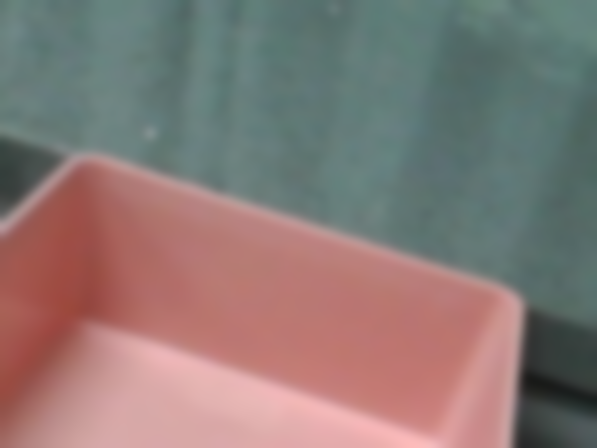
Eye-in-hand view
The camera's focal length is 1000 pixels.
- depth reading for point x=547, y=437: 54.0 centimetres
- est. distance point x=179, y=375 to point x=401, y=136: 22.2 centimetres
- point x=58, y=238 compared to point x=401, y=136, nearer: Point x=58, y=238
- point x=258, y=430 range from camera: 50.6 centimetres
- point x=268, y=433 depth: 50.6 centimetres
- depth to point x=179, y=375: 53.0 centimetres
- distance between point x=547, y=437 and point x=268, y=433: 15.4 centimetres
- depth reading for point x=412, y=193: 58.0 centimetres
